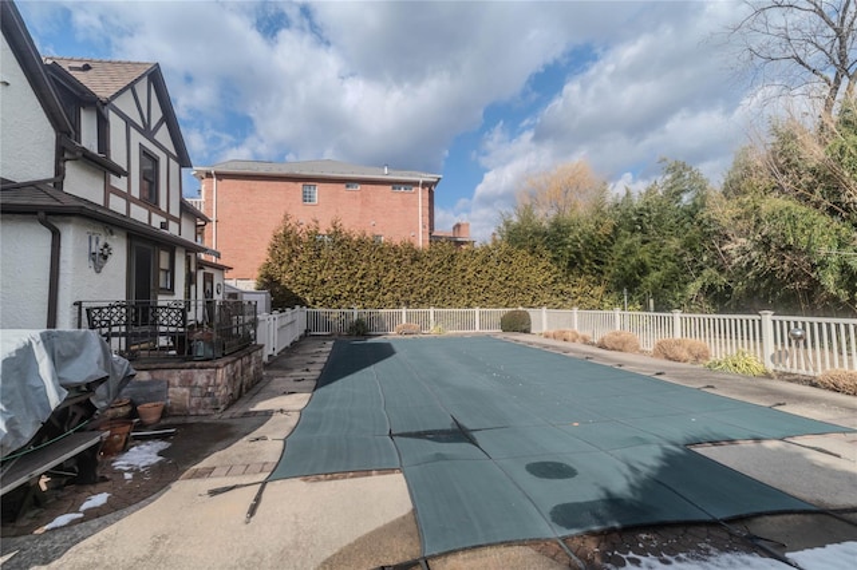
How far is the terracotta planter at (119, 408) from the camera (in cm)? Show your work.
Opposite edges: (101, 415), (132, 410)
Real size ≈ 39.2 cm
Size in pixels = √((132 - 101)² + (415 - 410)²) = 31 px
Focal length ≈ 400 px
Depth = focal length · real size / size in pixels = 400 · 39.2 / 31 = 505.8 cm
